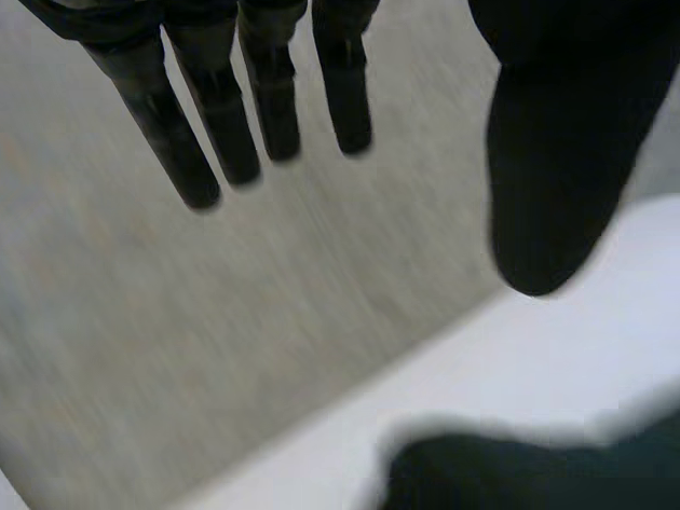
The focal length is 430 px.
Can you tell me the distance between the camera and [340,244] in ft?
2.347

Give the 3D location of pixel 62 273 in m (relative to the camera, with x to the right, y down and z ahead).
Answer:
(-0.401, 0.026, 0.608)

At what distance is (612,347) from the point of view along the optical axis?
1.645 feet

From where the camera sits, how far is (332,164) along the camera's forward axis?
0.709 metres

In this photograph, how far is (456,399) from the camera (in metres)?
0.571

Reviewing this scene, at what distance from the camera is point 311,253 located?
70.3cm

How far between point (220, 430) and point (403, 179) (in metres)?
0.515

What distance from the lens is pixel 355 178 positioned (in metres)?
0.720

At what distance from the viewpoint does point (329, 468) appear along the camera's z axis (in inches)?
22.42

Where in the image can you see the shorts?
(515, 474)

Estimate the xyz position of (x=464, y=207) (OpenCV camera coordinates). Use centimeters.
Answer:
(22.9, -8.7, 77.6)

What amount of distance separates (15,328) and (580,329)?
0.786 metres

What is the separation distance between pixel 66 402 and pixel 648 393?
736 mm

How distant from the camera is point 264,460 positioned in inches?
26.11

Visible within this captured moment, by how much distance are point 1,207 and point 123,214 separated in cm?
15.5
